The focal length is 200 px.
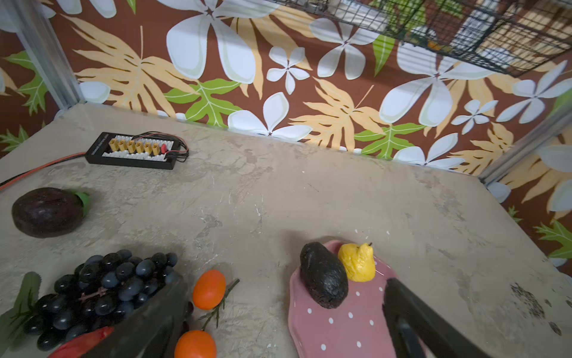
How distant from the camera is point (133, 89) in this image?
0.480 metres

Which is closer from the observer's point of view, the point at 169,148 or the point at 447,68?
the point at 169,148

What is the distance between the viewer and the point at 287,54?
43.2cm

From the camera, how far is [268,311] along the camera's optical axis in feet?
0.896

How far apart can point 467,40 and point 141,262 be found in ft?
2.095

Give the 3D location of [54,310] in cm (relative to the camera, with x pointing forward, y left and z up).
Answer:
(19.9, 22.9, -12.4)

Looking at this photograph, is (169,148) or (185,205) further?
(169,148)

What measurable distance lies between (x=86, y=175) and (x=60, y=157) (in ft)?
0.217

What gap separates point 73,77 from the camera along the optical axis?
45.4cm

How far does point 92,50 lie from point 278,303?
0.595m

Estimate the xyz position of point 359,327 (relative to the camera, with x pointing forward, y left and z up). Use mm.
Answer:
(276, -103, -194)

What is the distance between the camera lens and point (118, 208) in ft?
1.048

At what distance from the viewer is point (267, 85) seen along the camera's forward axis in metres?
0.476

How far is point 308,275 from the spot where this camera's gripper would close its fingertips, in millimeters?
189

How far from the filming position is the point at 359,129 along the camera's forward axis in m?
0.555

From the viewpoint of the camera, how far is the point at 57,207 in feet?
0.831

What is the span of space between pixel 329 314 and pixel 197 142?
0.403 m

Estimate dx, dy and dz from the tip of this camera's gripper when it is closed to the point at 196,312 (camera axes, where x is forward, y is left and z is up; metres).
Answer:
(0.160, 0.111, -0.109)

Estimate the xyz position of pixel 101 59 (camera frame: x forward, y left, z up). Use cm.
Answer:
(43.6, 40.0, 23.8)

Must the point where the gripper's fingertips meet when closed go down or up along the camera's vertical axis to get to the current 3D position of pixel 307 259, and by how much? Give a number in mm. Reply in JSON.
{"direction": "down", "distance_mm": 53}

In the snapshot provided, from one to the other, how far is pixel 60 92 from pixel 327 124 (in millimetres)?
620

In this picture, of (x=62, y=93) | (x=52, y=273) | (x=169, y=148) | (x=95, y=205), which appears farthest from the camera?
(x=62, y=93)

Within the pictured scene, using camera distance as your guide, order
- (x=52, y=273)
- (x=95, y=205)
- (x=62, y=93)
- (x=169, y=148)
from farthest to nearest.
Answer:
(x=62, y=93)
(x=169, y=148)
(x=95, y=205)
(x=52, y=273)

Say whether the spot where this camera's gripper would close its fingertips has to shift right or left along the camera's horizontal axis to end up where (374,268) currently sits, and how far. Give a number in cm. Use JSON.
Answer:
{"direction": "right", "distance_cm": 13.5}

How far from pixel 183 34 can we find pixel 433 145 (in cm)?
69.6

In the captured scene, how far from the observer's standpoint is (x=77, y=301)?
214mm

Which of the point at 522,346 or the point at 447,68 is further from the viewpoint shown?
the point at 447,68
